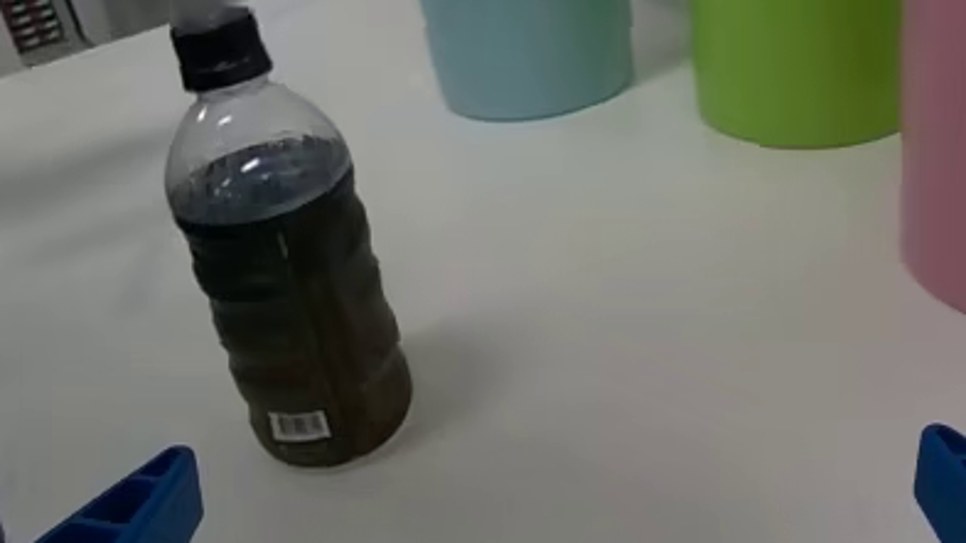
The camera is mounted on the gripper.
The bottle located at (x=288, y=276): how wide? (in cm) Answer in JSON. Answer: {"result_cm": 6.6}
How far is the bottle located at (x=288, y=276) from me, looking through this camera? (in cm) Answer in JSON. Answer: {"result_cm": 35.0}
